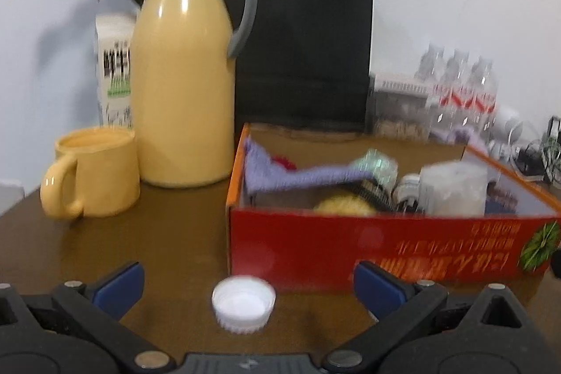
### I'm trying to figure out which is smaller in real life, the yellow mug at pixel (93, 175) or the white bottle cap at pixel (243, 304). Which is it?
white bottle cap

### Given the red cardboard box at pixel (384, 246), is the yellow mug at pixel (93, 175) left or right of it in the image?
left

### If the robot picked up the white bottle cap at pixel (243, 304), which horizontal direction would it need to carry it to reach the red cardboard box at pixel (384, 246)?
right

